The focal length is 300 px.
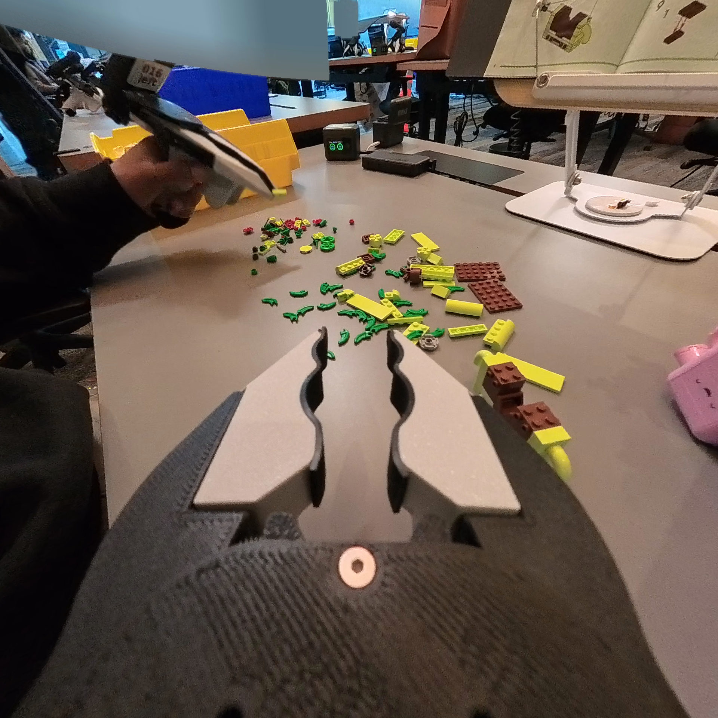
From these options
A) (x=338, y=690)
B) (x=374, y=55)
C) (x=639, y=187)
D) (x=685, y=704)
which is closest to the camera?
(x=338, y=690)

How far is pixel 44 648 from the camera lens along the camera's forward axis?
144 millimetres

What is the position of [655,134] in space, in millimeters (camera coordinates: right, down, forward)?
(2780, -2104, 2822)

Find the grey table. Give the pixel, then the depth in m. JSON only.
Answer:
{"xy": [194, 349], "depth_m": 0.271}

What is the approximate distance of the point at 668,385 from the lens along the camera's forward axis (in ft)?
0.691

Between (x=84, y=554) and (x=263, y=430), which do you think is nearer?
(x=263, y=430)

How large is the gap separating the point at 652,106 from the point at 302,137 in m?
0.784

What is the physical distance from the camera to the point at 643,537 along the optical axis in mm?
150

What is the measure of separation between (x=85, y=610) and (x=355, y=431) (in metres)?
0.160

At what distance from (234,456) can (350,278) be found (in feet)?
0.940

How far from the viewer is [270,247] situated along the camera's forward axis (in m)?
0.402

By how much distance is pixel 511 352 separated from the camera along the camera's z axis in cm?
24.3

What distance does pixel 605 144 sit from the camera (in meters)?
2.742

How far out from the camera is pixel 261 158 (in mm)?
517

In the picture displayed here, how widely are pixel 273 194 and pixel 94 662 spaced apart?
385 millimetres

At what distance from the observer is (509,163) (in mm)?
587

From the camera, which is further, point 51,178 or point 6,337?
point 51,178

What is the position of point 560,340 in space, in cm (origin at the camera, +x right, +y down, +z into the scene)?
(16.6, -1.5, 24.8)
